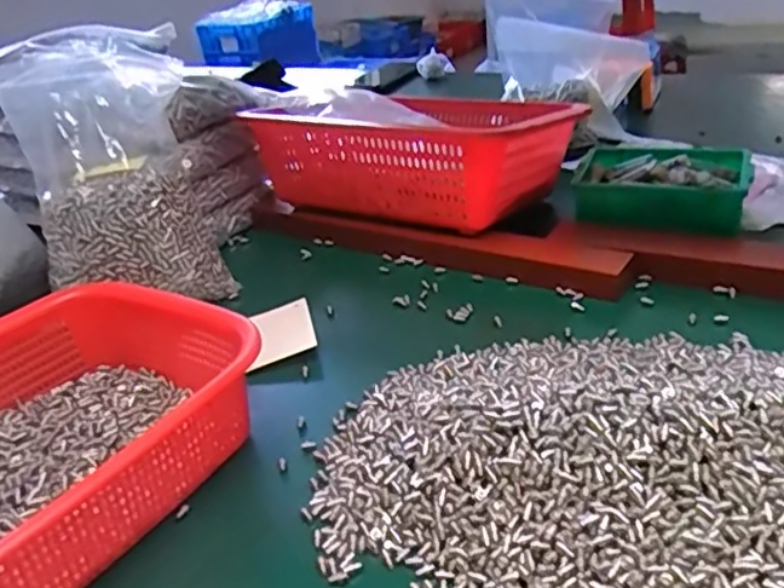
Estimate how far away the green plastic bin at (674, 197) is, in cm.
65.6
